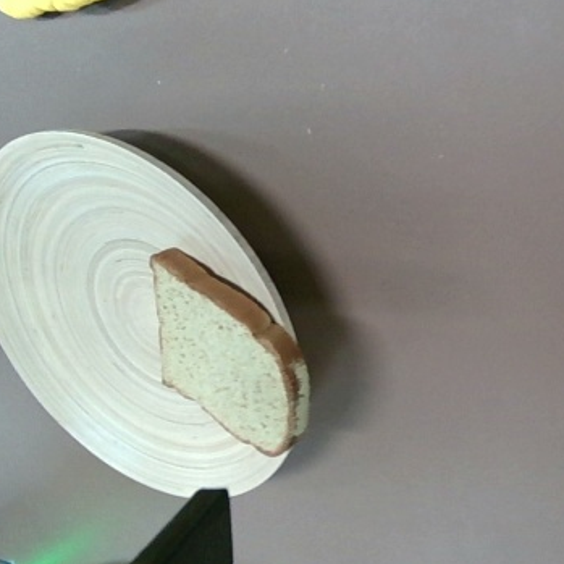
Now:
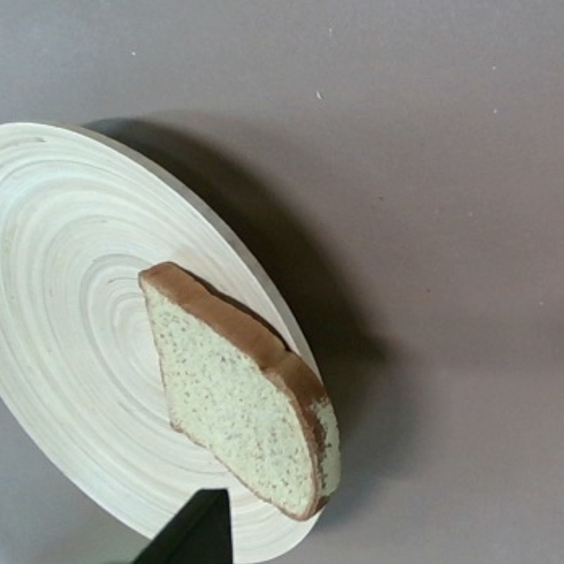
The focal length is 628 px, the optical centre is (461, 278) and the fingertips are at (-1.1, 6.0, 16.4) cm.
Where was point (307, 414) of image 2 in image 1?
[288, 370]
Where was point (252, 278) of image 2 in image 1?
[250, 265]
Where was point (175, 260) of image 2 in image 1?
[180, 247]
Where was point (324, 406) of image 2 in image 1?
[300, 365]
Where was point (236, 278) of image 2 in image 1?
[234, 264]
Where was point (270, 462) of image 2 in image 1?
[252, 410]
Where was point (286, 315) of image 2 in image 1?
[274, 294]
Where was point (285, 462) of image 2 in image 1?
[266, 408]
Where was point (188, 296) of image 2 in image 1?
[192, 276]
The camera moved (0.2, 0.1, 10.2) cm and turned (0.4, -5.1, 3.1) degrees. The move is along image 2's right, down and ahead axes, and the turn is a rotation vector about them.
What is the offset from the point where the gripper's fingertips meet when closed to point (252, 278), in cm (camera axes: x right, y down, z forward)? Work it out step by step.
Same point in image 1: (250, 265)
Lens distortion: small
Without the rotation = (250, 265) rotated by (-0.4, 5.1, -3.1) degrees = (310, 279)
Disparity in x = 310 − 252 = 58 px
Pixels from centre = 310 − 461 = -151 px
Depth = (focal length × move right − pixels from centre × move ahead) / disparity = (628 × 0.2 − (-151) × 10.2) / 58 = (125.6 − (-1540.2)) / 58 = 1665.8 / 58 = 28.7 cm
Right of the camera = (x − centre x) × depth / focal length = (252 − 461) × 28.7 / 628 = -9.6 cm
Down from the camera = (y − centre y) × depth / focal length = (278 − 278) × 28.7 / 628 = 0.0 cm
Offset = (right, down, depth) − fingertips = (-9.6, 0.0, 28.7) − (-1.1, 6.0, 16.4) = (-8.5, -6.0, 12.3) cm
Between the fingers? no
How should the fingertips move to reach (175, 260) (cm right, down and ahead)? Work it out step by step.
Same point in image 1: (180, 247)
Lens distortion: small
Without the rotation = (180, 247) rotated by (-0.4, 5.1, -3.1) degrees = (244, 266)
Disparity in x = 244 − 175 = 69 px
Pixels from centre = 244 − 461 = -217 px
Depth = (focal length × move right − pixels from centre × move ahead) / disparity = (628 × 0.2 − (-217) × 10.2) / 69 = (125.6 − (-2213.4)) / 69 = 2339 / 69 = 33.9 cm
Right of the camera ≈ -15.6 cm
Down from the camera ≈ -1.0 cm
Offset = (right, down, depth) − fingertips = (-15.6, -1.0, 33.9) − (-1.1, 6.0, 16.4) = (-14.5, -7.0, 17.5) cm
Between the fingers? no
